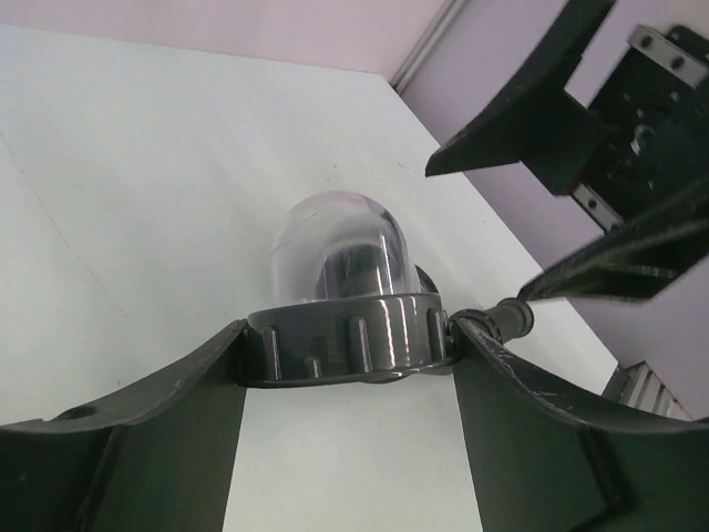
Which one is deeper in the image, the grey ribbed collar at <345, 333> or pixel <550, 275>? pixel <550, 275>
Which one is deeper in the image, pixel <566, 415> or pixel <225, 174>? pixel <225, 174>
Which one is deeper in the image, pixel <645, 370> or pixel <237, 408>? pixel <645, 370>
Which one is deeper in the image, pixel <623, 126> or pixel <499, 368>? pixel <623, 126>
Please determine how far apart the grey ribbed collar at <345, 333> and pixel <645, 370> are. (Unit: centimeters) 83.8 centimetres
Straight-line distance, pixel <225, 174> to pixel <623, 126> in centimeters? 37.8 centimetres
